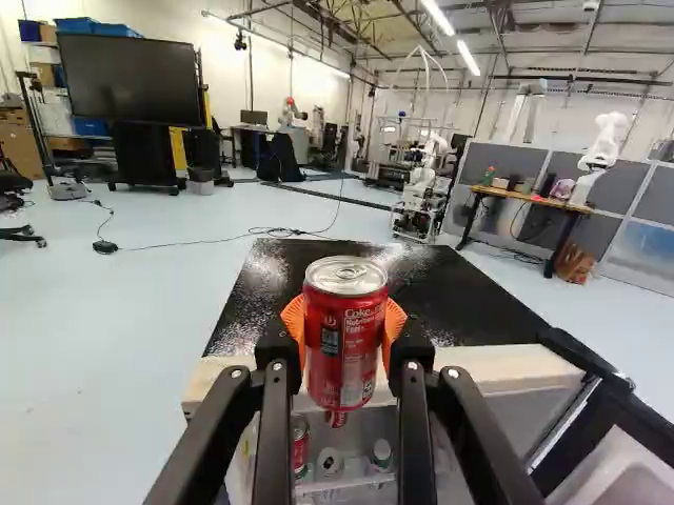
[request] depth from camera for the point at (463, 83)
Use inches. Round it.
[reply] Approximately 278 in
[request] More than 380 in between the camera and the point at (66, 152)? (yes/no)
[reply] No
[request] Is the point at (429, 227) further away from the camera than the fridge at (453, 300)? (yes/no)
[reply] Yes
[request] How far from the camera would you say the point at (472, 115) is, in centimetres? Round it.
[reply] Approximately 699 cm
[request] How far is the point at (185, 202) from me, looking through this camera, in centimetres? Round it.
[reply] Approximately 345 cm
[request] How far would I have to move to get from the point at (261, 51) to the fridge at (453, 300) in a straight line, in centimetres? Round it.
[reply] Approximately 809 cm
